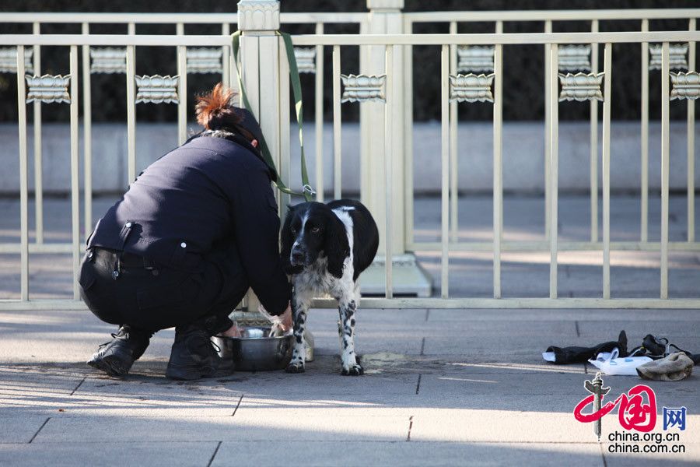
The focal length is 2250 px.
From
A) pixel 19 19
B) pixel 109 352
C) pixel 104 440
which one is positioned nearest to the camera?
pixel 104 440

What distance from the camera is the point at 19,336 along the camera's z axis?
1185 cm

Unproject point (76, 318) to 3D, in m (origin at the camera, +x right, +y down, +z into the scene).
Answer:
(-1.55, 0.48, 12.78)

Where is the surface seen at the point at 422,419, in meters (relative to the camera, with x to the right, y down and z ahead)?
(0.28, 0.72, 8.69)

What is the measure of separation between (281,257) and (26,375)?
138 centimetres

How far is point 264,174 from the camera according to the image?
9.96 m

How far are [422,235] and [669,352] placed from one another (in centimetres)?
798

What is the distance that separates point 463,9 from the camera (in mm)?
23594

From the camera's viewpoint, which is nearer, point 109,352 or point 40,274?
point 109,352

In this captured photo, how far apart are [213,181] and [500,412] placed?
173 centimetres

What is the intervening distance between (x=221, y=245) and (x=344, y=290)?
0.58 m

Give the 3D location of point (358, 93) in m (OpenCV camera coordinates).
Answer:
(0.04, -0.65, 10.54)

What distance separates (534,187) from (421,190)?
1.12 meters

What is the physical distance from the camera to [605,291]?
10.7m

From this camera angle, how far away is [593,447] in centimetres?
789

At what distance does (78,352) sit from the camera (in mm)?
11117

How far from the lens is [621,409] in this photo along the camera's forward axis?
858cm

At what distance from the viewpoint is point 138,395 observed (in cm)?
947

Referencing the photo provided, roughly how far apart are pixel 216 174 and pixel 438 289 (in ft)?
16.4

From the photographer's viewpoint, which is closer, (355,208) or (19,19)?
(355,208)

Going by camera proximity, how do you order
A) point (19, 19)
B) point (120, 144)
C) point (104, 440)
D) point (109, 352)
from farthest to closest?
point (120, 144), point (19, 19), point (109, 352), point (104, 440)

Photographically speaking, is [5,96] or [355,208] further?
[5,96]

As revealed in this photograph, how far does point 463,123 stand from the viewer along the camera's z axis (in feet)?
76.1
